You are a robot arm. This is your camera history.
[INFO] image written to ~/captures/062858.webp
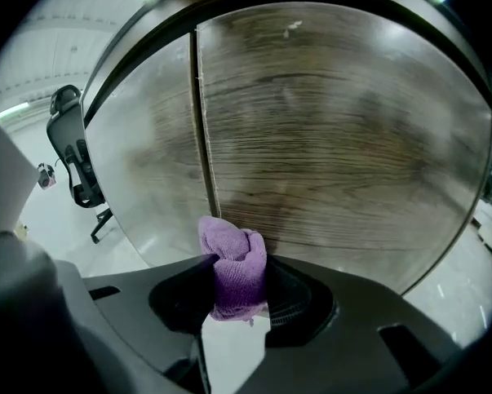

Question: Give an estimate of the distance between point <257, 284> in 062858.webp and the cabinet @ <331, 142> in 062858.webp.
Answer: approx 4.4 inches

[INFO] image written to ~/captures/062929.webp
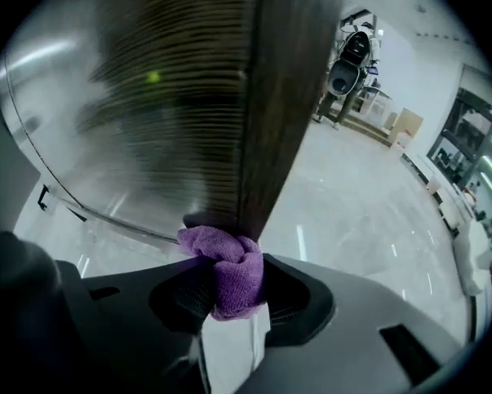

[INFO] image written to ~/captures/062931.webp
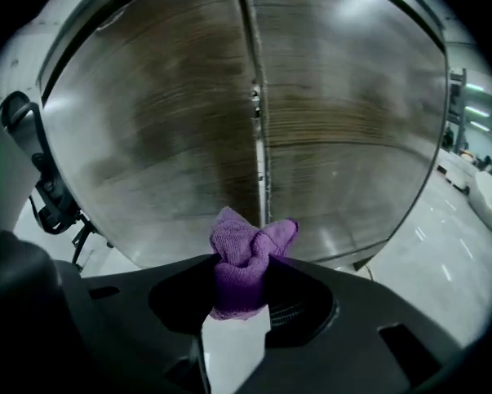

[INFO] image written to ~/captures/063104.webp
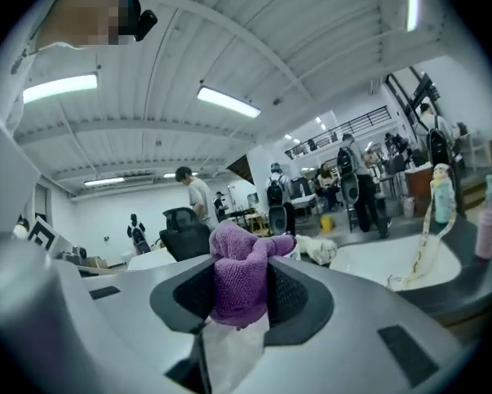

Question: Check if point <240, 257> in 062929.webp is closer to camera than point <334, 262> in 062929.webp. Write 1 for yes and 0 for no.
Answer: 1

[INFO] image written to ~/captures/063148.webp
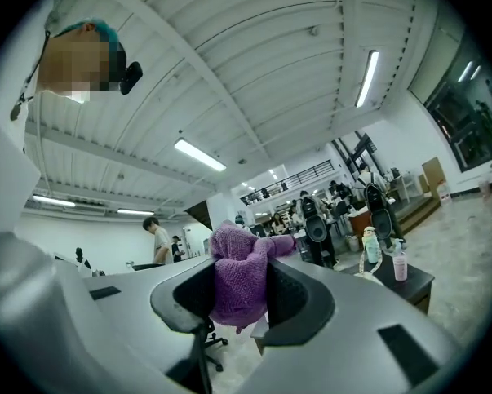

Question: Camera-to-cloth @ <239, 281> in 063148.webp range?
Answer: The depth is 3.1 inches.

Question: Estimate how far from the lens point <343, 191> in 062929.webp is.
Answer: 21.2 inches, roughly.

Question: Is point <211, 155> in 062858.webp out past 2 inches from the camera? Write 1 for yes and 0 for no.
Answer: 1

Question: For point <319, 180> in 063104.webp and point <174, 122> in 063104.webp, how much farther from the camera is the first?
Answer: 40.6 inches more distance.

